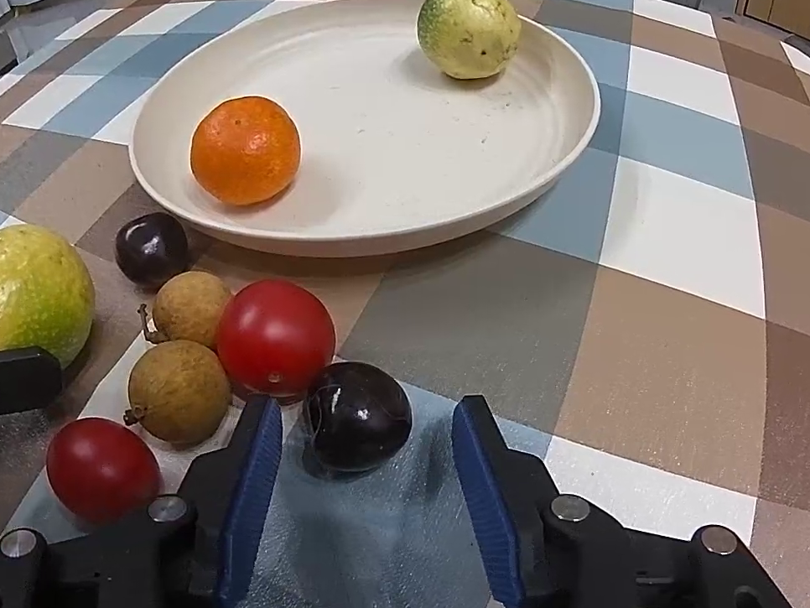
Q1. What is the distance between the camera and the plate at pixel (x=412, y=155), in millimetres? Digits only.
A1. 200

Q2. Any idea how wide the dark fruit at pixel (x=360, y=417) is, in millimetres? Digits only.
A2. 25

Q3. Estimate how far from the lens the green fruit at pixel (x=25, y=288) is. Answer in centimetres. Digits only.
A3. 12.1

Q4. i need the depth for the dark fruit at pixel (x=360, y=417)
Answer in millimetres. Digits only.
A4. 114

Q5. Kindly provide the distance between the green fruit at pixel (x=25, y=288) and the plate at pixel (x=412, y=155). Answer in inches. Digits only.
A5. 5.8

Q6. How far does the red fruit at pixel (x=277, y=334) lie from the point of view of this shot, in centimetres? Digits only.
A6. 12.5

